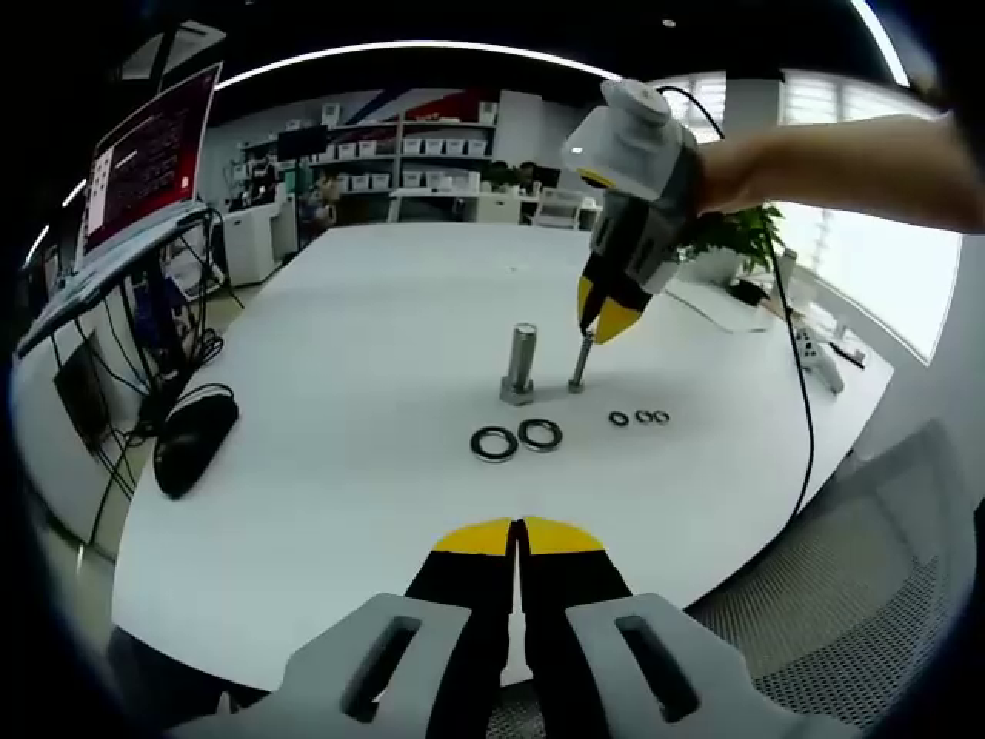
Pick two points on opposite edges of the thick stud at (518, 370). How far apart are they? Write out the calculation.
Real span: about 7.1 cm
Edges: (514, 404), (526, 323)
Apparent span = sqrt((526 - 514)^2 + (404 - 323)^2) = 82 px
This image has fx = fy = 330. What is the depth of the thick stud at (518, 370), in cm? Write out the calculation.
Depth = focal length * real span / apparent span = 330 * 7.1 / 82 = 28.6 cm
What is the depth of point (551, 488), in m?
0.213
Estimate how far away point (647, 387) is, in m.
0.327
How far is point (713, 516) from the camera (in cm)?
19.4
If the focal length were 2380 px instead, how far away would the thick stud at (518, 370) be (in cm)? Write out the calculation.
Depth = focal length * real span / apparent span = 2380 * 7.1 / 82 = 206.1 cm
